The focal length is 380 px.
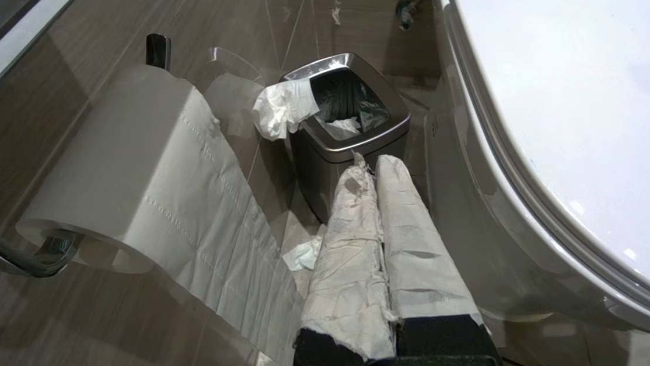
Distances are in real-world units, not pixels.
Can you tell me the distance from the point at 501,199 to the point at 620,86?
18.9 cm

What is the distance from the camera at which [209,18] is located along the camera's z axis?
426 mm

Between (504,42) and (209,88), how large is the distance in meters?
0.362

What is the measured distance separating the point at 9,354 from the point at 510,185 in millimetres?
420

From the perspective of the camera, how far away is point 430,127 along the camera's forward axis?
860mm

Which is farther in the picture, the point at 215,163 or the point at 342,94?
the point at 342,94

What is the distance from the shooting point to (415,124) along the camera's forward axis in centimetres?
99.6

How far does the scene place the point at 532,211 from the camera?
364 mm

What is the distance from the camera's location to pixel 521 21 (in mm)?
486

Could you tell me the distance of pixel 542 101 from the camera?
404 millimetres

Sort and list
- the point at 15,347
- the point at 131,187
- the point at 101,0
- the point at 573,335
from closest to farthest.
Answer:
the point at 131,187 → the point at 15,347 → the point at 101,0 → the point at 573,335

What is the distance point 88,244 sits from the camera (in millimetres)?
185

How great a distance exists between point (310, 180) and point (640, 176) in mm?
502

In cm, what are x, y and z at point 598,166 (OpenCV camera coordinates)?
(26.4, -1.6, 35.4)

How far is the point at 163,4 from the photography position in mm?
335

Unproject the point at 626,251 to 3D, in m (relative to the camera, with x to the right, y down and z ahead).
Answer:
(0.255, 0.058, 0.308)

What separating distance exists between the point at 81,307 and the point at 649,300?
44.8cm

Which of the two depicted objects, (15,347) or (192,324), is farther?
(192,324)

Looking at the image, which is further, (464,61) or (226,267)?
(464,61)

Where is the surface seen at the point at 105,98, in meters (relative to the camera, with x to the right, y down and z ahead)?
(-0.118, -0.045, 0.207)

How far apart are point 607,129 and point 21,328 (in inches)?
20.25

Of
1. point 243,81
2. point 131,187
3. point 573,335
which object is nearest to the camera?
point 131,187

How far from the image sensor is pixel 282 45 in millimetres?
755
